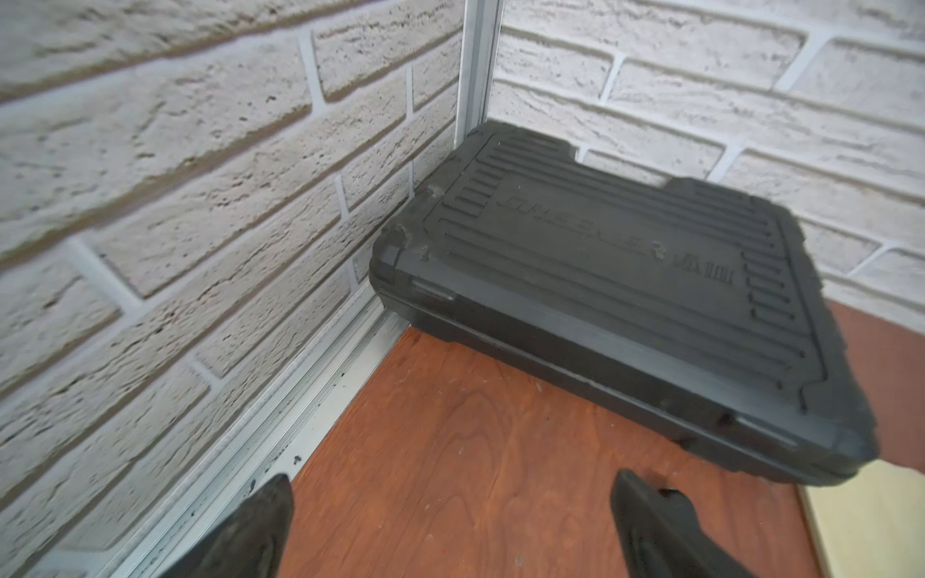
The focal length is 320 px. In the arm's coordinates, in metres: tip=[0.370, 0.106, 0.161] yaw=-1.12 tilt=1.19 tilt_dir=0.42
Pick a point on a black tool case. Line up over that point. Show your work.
Black tool case: at (601, 281)
Going straight down, the gripper lands at: (438, 542)
Error right in the picture ≈ 0.120 m
Error up in the picture ≈ 0.151 m
Picture right, in the arm's axes = (cos(yaw), sin(yaw)) = (cos(-1.12), sin(-1.12)) = (0.436, -0.900)
Picture up, in the arm's axes = (-sin(yaw), cos(yaw)) = (0.900, 0.436)
Move = error right * picture right + error up * picture up = 0.120 * (0.436, -0.900) + 0.151 * (0.900, 0.436) = (0.188, -0.042) m
Target = tip + move = (0.370, 0.106) + (0.188, -0.042) = (0.558, 0.064) m
Length of the move = sqrt(0.188^2 + (-0.042)^2) = 0.193 m
Lined up already (within 0.02 m)? 0.193 >= 0.02, so no
